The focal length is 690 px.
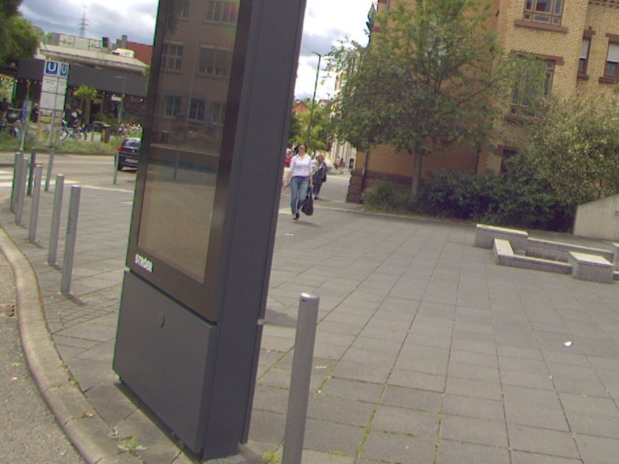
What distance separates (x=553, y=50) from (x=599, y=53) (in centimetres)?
274

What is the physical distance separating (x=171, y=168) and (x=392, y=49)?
30.4ft

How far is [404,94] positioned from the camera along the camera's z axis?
20.2m

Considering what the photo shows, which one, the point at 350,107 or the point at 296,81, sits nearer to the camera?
the point at 296,81

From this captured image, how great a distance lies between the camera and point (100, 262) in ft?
28.0

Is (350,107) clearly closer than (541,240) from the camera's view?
No

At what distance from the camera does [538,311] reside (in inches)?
315

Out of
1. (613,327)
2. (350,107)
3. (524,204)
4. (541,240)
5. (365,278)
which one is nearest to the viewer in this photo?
(613,327)

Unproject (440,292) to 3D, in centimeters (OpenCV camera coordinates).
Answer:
(167, 75, 867)

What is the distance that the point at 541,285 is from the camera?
10.1m

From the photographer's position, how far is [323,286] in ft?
27.3

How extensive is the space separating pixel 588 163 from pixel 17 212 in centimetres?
1526

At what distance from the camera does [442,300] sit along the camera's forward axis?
318 inches

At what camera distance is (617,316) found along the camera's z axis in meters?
8.13

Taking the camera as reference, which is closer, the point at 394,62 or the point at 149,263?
the point at 149,263

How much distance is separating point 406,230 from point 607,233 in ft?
23.8

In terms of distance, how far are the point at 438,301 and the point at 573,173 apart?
1390 centimetres

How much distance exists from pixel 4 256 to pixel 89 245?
1277 millimetres

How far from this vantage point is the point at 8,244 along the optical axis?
922 centimetres

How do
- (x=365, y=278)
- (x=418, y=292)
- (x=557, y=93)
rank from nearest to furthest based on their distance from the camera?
1. (x=418, y=292)
2. (x=365, y=278)
3. (x=557, y=93)

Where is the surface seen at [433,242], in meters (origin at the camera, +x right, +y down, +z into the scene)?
(2.69, 0.22, 14.73)

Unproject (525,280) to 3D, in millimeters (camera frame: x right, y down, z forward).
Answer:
(3316, 731, 10374)

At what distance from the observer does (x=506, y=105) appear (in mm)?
19827
